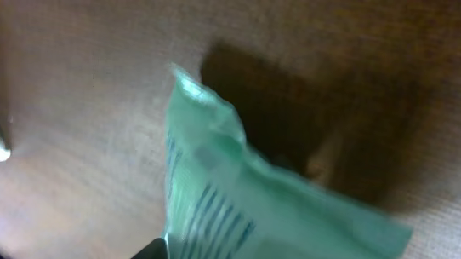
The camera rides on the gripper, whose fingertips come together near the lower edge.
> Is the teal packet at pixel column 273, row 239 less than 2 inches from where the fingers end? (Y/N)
Y
